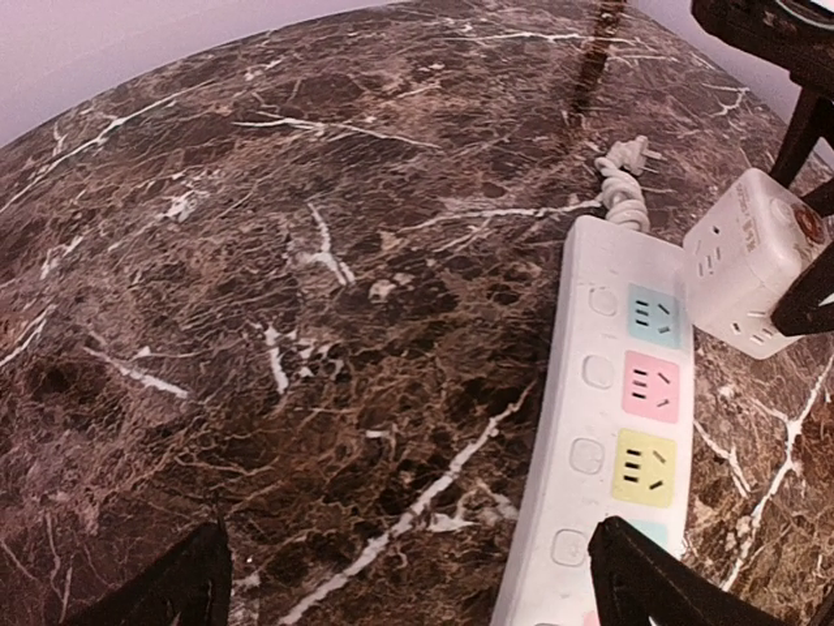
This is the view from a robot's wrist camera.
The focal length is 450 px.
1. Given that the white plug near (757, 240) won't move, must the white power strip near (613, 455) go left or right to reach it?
right
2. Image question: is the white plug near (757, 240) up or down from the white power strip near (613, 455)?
up
